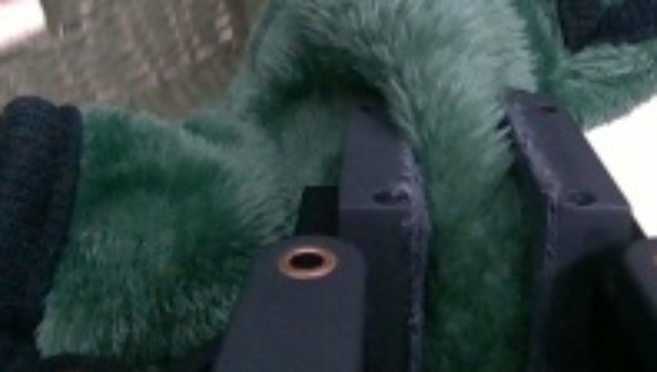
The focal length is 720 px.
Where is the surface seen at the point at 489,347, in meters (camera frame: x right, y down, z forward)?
(0.019, 0.019, 0.086)

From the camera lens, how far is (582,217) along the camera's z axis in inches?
2.97

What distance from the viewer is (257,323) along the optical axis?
0.063m

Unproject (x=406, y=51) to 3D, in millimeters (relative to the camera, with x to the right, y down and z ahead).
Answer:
(10, -18, 93)

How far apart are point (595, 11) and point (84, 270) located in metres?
0.087

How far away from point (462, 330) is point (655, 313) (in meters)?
0.027

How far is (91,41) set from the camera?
0.353 meters

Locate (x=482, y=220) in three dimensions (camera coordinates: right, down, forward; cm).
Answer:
(1.9, 0.4, 8.7)

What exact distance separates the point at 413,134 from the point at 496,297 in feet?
0.073

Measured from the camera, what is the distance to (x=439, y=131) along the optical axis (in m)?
0.090

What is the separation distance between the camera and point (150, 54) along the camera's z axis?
0.379 m

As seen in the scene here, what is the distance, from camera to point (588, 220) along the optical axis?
0.248 feet

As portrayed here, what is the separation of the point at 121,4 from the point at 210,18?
5.2cm

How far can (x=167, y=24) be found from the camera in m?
0.369

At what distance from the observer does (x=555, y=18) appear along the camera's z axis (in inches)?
4.56

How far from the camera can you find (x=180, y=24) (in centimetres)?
37.4
